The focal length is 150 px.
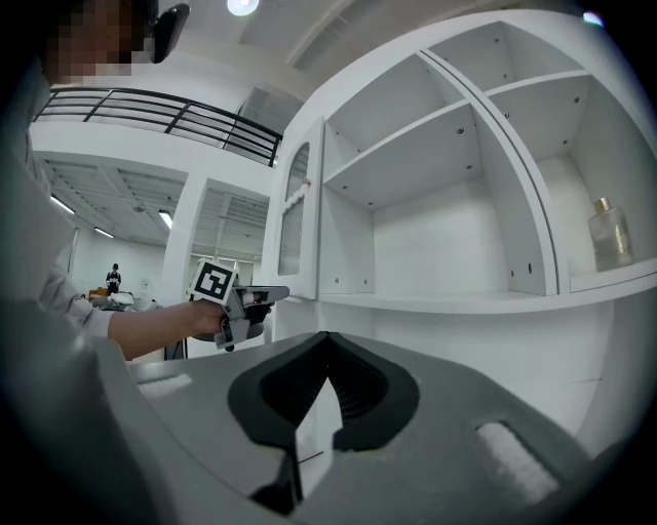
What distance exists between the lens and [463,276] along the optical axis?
1.032ft

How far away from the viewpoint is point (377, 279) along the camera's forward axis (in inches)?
20.13

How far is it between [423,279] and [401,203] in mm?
253

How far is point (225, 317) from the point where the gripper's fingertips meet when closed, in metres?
0.233

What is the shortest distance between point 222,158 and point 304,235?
1821mm

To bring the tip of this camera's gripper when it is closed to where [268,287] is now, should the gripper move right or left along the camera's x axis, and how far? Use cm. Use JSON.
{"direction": "left", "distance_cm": 11.6}

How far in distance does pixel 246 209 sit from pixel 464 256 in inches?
102.59

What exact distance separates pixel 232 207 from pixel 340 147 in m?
2.221

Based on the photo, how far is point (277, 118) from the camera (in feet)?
8.708

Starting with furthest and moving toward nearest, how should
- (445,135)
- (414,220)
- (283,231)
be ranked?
(283,231), (414,220), (445,135)

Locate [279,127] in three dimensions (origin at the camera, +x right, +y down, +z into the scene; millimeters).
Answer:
(-1136, -2998, 2881)

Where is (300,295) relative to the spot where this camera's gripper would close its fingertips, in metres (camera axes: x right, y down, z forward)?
(-0.066, 0.046, 0.280)

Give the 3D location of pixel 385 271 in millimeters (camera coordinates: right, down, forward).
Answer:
(186, 46, 493)

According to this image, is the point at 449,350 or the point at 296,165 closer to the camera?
the point at 449,350

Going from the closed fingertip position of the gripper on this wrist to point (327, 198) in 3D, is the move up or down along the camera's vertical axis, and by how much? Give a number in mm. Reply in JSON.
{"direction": "up", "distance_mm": 219}

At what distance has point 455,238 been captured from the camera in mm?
340

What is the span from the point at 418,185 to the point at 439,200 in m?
0.078

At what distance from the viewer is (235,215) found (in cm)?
231.4

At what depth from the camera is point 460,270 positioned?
0.322 metres

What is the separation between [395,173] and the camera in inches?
14.00

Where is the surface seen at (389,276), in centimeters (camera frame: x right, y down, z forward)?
(19.5, 6.1, 47.9)

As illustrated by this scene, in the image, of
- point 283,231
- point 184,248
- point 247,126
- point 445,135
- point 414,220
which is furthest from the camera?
point 247,126

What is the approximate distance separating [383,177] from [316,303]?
36.7 centimetres

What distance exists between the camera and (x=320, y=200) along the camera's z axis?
1.332ft

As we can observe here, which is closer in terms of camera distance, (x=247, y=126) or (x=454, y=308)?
(x=454, y=308)

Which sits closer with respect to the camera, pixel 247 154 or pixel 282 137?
pixel 247 154

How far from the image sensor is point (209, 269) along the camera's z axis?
223 millimetres
